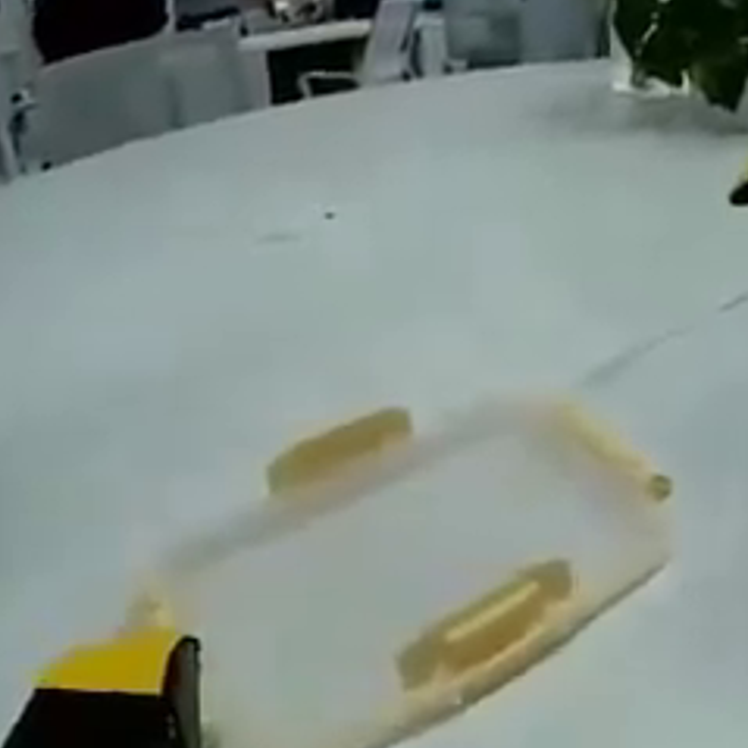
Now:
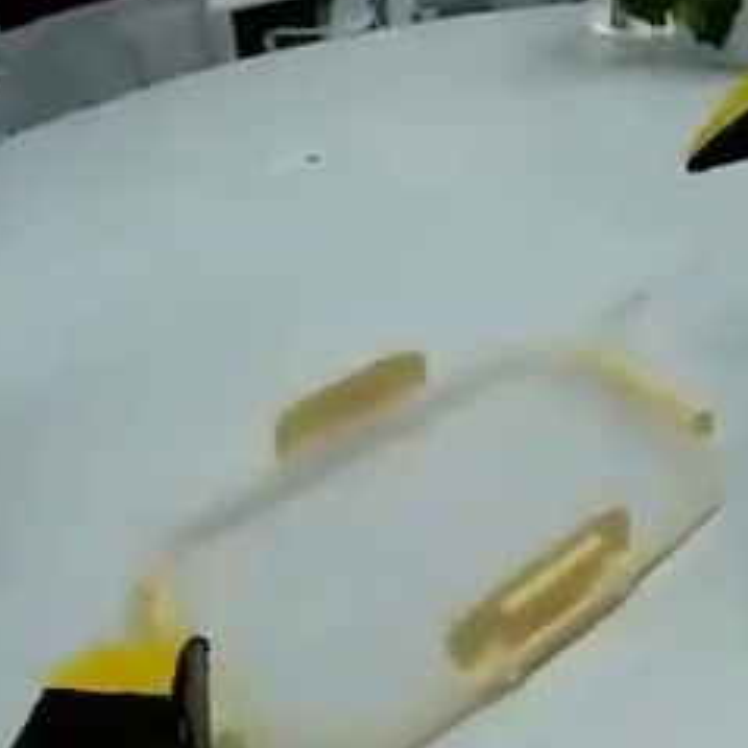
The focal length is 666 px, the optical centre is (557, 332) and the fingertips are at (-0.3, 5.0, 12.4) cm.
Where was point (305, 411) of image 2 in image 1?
[296, 457]
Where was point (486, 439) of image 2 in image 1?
[459, 490]
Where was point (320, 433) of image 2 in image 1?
[307, 480]
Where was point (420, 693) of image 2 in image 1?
[375, 708]
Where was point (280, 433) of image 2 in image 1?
[272, 475]
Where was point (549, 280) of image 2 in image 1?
[539, 341]
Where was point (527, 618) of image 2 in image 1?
[470, 648]
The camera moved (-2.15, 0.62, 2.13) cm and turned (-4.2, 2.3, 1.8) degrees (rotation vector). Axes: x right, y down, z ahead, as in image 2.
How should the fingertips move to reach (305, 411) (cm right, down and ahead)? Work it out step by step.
In image 1: (296, 457)
Lens distortion: too large to triangulate
Depth by eye ≈ 20.1 cm
Right of the camera ≈ -8.1 cm
Down from the camera ≈ 2.5 cm
From the fingertips = (right, down, depth) - fingertips = (-8.1, 2.5, 20.1) - (-0.3, 5.0, 12.4) = (-7.8, -2.5, 7.7) cm
Between the fingers? no
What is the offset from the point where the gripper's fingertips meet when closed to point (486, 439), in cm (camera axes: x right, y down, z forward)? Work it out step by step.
In image 1: (459, 490)
Lens distortion: small
Without the rotation = (459, 490) rotated by (4.2, -2.3, -1.8) degrees = (437, 443)
Parallax in x = 437 - 486 = -49 px
Pixels from centre = 437 - 557 = -120 px
Depth = (focal length × move right - pixels from centre × move ahead) / parallax = (666 × (-2.15) - (-120) × 2.13) / (-49) = (-1431.9 - (-255.6)) / (-49) = -1176.3 / (-49) = 24.0 cm
Right of the camera = (x - centre x) × depth / focal length = (486 - 557) × 24.0 / 666 = -2.6 cm
Down from the camera = (y - centre y) × depth / focal length = (439 - 332) × 24.0 / 666 = 3.9 cm
From the fingertips = (right, down, depth) - fingertips = (-2.6, 3.9, 24.0) - (-0.3, 5.0, 12.4) = (-2.3, -1.1, 11.6) cm
Between the fingers? no
